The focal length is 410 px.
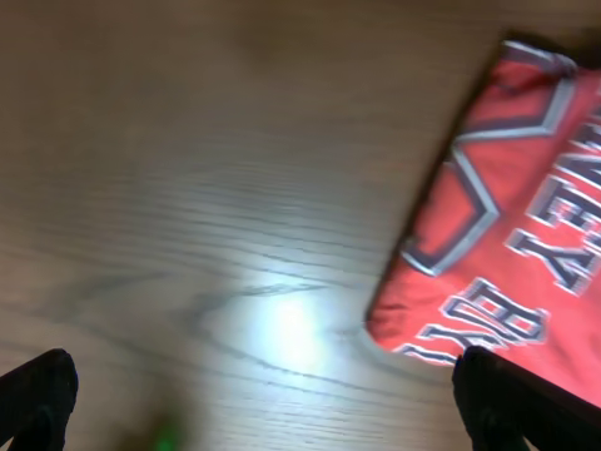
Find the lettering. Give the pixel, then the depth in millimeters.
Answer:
(582, 214), 203 millimeters

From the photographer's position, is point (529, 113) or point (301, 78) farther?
point (301, 78)

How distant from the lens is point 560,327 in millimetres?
225

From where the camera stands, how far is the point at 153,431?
31.0 centimetres

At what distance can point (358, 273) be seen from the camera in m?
0.272

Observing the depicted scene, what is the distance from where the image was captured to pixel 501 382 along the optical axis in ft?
0.268

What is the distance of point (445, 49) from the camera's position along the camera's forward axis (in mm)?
231

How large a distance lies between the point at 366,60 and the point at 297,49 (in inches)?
1.54

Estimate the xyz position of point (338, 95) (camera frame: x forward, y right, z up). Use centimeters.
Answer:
(23.6, 2.1, 7.4)

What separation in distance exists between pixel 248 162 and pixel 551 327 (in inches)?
7.49

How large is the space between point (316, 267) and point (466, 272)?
9.0 cm

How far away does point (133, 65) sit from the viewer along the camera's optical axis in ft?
0.741

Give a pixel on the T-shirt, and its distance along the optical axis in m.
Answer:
[576, 238], 0.207 m

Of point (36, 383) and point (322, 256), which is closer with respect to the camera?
point (36, 383)

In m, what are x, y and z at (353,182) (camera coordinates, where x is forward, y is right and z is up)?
(0.253, 0.032, 0.026)

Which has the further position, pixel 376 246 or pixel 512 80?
pixel 376 246

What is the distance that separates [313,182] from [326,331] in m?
0.106

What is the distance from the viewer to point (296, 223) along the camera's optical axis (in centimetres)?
26.0

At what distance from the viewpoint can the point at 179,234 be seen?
0.851 ft
